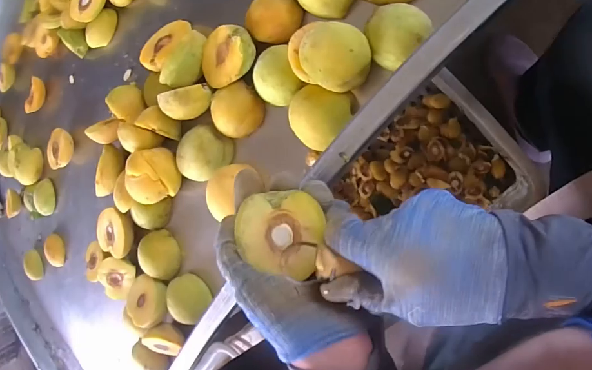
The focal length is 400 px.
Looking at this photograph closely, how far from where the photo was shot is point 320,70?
324 mm

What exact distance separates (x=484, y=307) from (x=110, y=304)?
1.914ft

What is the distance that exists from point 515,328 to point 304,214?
209 mm

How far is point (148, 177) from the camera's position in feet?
1.388

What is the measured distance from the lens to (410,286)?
0.219 meters

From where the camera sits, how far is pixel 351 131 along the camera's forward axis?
316 mm

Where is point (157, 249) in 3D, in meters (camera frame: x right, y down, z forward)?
(-0.180, 0.073, 0.483)

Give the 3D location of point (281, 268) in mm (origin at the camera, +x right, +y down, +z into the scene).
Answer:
(-11, 59, 280)

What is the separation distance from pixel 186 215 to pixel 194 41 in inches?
8.36

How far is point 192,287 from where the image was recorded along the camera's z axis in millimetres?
461

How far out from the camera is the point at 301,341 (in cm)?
25.1

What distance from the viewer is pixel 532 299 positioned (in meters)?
0.203

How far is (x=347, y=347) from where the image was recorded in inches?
10.09

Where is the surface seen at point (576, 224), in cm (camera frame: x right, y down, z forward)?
(18.1, 1.8, 21.1)

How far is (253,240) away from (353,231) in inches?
3.10

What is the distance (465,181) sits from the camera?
2.132 feet

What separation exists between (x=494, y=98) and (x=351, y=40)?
1.418ft
